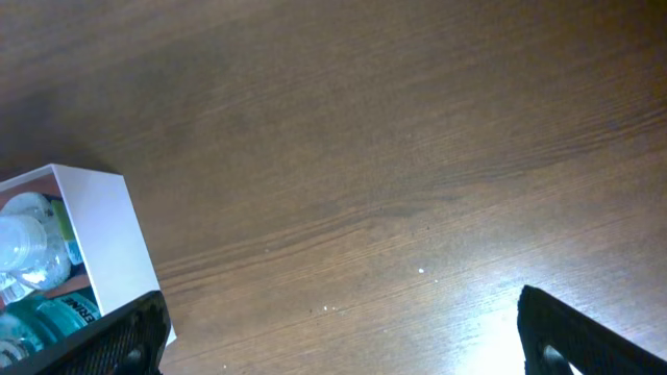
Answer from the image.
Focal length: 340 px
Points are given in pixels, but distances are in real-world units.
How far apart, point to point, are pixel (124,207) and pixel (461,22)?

42.0 centimeters

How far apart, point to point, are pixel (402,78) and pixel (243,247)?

25.3 centimeters

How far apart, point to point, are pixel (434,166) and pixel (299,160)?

14.5 centimeters

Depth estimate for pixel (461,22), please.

37.5 centimeters

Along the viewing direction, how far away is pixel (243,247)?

36.4 centimeters

